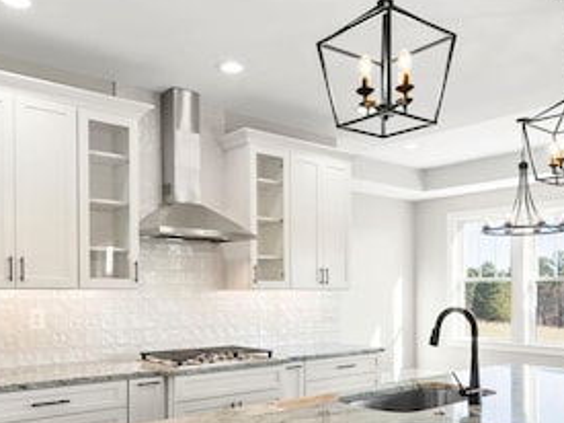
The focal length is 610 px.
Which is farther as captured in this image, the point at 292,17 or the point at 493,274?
the point at 493,274

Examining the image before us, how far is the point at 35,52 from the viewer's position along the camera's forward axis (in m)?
3.67

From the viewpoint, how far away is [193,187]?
13.8 ft

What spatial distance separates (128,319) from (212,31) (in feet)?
6.09

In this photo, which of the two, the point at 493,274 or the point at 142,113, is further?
the point at 493,274

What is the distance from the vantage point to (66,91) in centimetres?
354

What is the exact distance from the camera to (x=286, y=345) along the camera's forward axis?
15.5 feet

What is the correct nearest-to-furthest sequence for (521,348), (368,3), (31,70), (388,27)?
(388,27), (368,3), (31,70), (521,348)

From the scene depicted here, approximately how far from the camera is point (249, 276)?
4.34 meters

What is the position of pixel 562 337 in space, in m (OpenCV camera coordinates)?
(3.23, 1.47, 7.03)

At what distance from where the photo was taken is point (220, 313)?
448cm

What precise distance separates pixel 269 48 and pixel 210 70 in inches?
19.7

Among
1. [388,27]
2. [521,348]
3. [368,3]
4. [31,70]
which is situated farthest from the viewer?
[521,348]

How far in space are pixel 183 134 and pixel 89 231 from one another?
97cm

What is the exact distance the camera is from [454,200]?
319 inches

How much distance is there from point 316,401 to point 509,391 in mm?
903

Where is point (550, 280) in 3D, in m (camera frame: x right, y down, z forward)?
(3.14, 0.83, 7.23)

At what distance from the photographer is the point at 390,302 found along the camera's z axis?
8057 millimetres

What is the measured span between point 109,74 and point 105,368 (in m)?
1.87

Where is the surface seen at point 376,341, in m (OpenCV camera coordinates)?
(1.21, 1.70, 7.79)

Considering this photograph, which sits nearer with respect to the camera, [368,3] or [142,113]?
[368,3]

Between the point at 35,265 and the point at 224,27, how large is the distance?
1644 millimetres

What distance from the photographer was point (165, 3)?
3133 mm
